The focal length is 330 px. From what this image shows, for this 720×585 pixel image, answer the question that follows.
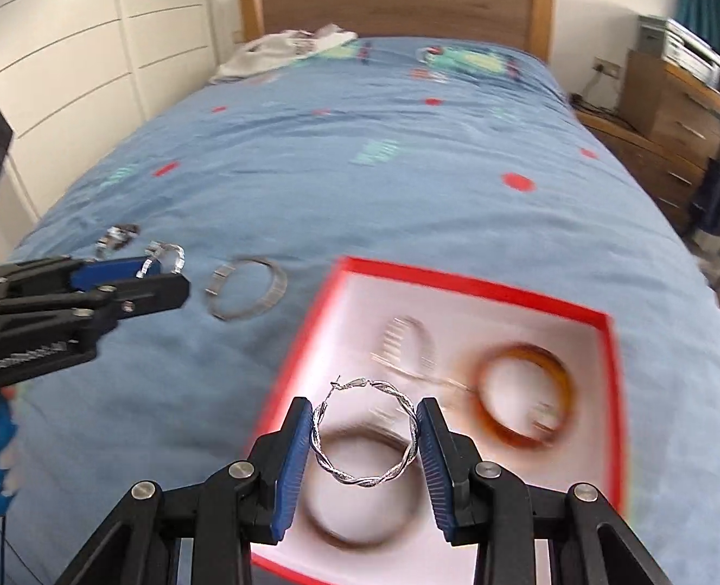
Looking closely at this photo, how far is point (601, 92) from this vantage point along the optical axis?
46.28 inches

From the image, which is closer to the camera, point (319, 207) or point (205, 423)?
point (205, 423)

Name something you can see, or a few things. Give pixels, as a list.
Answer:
- darker bangle (356, 494)
- amber bangle (524, 396)

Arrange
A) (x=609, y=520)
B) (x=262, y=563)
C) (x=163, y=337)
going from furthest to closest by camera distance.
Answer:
1. (x=163, y=337)
2. (x=262, y=563)
3. (x=609, y=520)

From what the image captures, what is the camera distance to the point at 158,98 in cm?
122.1

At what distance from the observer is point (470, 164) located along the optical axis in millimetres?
424

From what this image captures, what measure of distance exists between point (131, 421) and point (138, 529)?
0.20 m

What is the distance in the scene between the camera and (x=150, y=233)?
35.1 centimetres

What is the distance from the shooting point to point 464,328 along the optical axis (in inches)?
9.27

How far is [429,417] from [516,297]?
150mm

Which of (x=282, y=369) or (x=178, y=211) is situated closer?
(x=282, y=369)

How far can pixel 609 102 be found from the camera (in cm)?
119.3

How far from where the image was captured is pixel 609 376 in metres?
0.17

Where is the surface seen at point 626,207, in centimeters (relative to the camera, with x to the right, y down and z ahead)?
(39.6, -13.7, 37.0)

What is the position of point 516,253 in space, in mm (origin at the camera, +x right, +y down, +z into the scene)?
(147, -39, 290)

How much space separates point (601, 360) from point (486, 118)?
58.2 centimetres

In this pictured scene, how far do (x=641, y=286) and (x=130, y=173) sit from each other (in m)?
0.80

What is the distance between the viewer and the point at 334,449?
18.4 centimetres
